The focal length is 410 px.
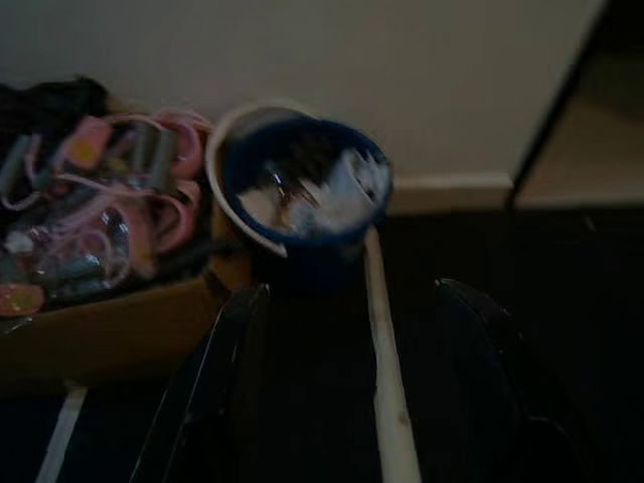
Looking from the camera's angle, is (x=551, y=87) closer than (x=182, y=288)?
No

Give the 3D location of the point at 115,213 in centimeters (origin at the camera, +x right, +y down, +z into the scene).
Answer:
(-30.1, -3.3, 59.2)

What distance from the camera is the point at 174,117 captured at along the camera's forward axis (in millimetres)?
734

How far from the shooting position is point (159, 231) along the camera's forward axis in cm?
61.8

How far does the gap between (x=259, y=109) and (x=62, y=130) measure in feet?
1.066

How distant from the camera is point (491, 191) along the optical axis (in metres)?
0.971

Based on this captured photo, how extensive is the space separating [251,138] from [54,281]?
385 mm

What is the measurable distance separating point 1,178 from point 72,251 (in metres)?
0.189

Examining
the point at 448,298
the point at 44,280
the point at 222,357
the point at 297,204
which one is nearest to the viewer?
the point at 222,357

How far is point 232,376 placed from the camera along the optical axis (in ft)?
0.226

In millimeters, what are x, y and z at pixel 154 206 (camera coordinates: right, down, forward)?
(-260, -46, 631)

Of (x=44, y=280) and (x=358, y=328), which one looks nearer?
(x=44, y=280)

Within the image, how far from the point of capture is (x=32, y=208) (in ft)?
2.051

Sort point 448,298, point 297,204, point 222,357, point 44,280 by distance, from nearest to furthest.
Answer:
1. point 222,357
2. point 448,298
3. point 44,280
4. point 297,204

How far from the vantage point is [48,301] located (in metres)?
0.554

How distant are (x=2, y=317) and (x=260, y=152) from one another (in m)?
0.460

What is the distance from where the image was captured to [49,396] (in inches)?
30.93

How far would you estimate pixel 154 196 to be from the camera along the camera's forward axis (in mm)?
619

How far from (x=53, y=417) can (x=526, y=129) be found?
1.084m

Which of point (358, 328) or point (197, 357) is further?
point (358, 328)

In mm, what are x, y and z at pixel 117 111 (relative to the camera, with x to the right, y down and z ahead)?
(-389, -238, 771)

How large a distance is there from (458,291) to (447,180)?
0.900 m

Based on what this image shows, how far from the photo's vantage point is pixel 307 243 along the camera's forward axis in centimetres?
64.9
